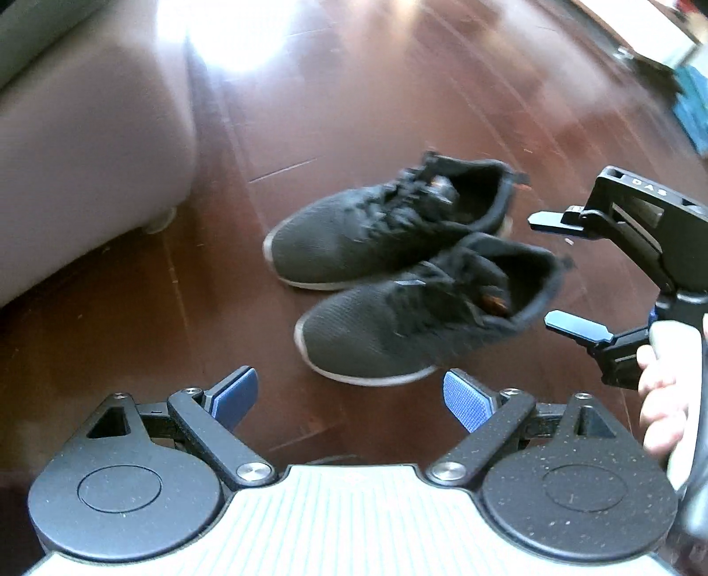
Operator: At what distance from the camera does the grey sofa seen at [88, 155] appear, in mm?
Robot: about 172 millimeters
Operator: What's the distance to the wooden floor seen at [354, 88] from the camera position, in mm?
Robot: about 437 millimeters
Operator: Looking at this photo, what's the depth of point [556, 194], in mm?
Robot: about 428 millimeters
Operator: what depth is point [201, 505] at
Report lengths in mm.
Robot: about 48 millimeters
